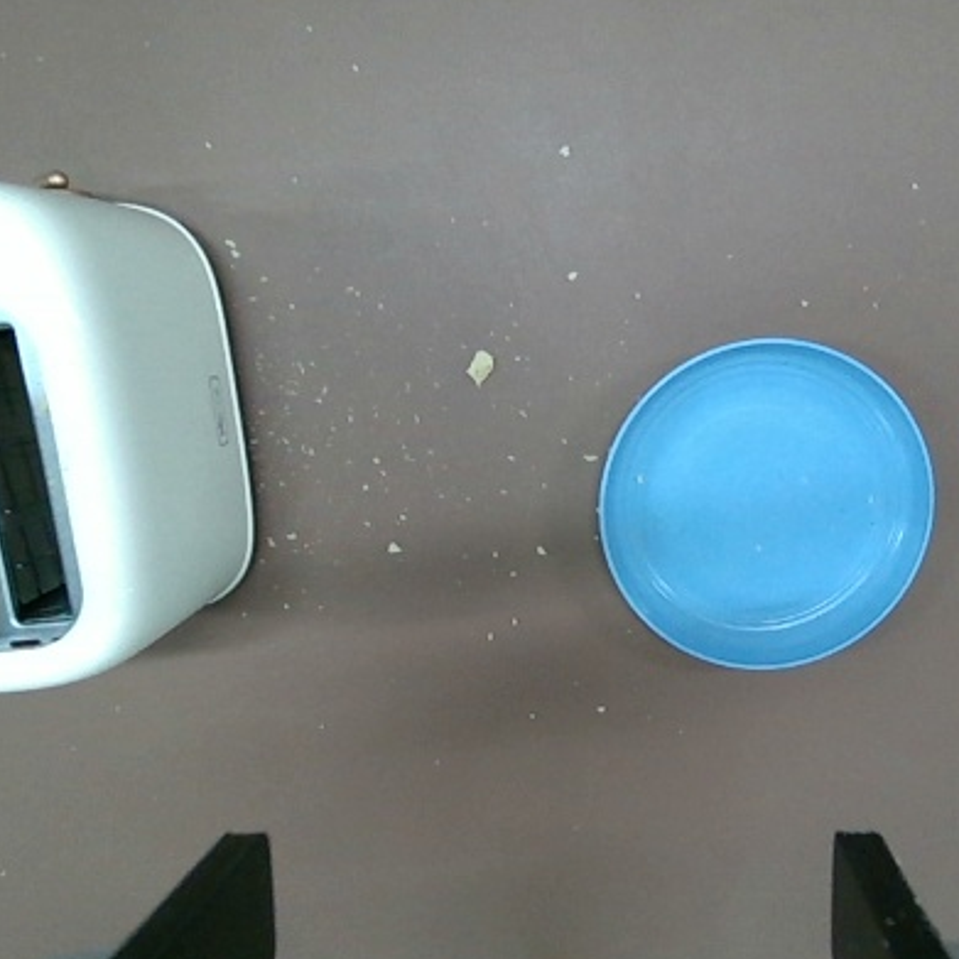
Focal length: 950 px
<question>Alignment to the toaster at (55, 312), two components please: lateral and vertical.</question>
<answer>left: 22.5 centimeters / up: 11.8 centimeters</answer>
<question>Does the robot need to move its hand up or down, as its camera sees things, to point at the blue plate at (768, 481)?</question>
<answer>up</answer>
<question>How far apart sideways are the gripper tips and the blue plate, and in what direction?</question>
<answer>right: 10.2 centimeters</answer>
